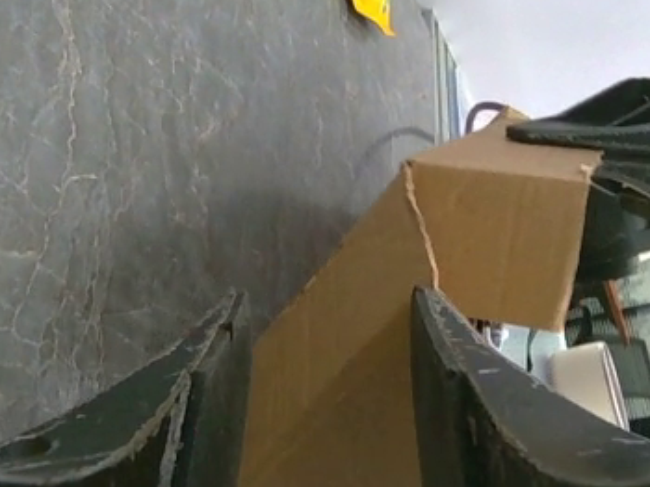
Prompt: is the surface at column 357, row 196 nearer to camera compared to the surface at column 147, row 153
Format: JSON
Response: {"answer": false}

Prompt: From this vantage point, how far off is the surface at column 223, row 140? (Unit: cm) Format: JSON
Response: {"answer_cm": 26.8}

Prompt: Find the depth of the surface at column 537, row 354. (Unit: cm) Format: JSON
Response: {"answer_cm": 79.6}

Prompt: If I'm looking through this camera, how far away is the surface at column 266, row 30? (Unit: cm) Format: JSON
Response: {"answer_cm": 33.3}

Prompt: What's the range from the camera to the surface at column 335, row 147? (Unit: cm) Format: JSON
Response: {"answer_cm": 37.9}

